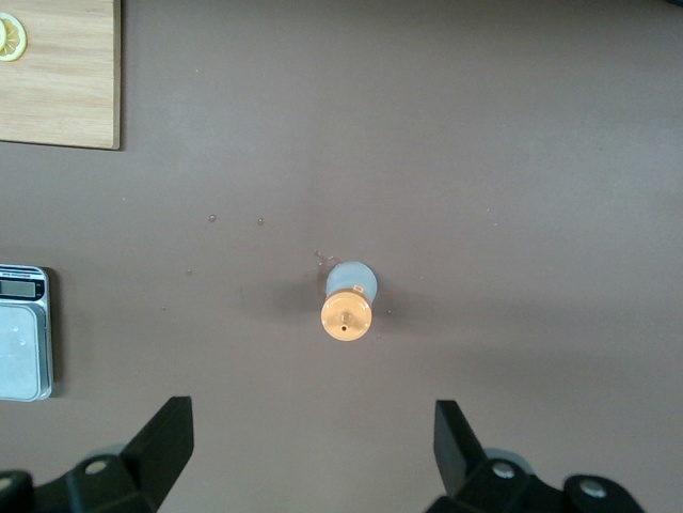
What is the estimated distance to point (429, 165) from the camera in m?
0.559

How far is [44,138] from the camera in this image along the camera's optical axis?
56.3 centimetres

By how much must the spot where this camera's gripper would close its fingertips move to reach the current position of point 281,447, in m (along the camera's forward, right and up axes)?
(0.467, -0.086, -0.230)

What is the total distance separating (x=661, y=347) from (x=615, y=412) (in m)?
0.112

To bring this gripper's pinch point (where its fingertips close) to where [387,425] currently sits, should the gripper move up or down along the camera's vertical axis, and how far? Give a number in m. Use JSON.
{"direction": "down", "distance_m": 0.191}

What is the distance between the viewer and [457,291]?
1.910 feet

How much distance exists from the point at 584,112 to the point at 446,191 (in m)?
0.205

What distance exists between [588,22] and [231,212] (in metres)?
0.531

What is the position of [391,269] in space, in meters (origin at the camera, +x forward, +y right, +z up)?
(0.582, 0.066, -0.016)

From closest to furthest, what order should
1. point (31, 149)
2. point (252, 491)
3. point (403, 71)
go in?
point (403, 71)
point (31, 149)
point (252, 491)

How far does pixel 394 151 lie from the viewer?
55.8cm

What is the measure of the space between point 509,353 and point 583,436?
0.565ft

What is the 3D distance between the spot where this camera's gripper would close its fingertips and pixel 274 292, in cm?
44.1

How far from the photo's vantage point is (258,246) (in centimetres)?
58.7

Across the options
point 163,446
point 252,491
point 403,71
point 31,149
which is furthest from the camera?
point 252,491

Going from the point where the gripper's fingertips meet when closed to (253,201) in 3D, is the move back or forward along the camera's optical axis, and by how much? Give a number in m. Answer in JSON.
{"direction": "forward", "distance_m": 0.414}

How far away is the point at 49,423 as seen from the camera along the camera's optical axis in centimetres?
64.4

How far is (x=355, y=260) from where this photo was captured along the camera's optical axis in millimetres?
583

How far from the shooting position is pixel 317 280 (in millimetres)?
589

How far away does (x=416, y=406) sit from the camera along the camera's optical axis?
61.0cm

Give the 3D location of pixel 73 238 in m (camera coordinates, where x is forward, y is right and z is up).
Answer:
(0.599, -0.396, 0.028)

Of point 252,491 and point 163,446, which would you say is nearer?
point 163,446

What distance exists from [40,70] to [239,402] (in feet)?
1.764

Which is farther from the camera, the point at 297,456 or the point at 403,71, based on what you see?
the point at 297,456

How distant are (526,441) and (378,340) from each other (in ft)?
0.889

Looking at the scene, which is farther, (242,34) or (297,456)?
(297,456)

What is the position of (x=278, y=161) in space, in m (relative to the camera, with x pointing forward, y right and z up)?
(0.568, -0.091, 0.132)
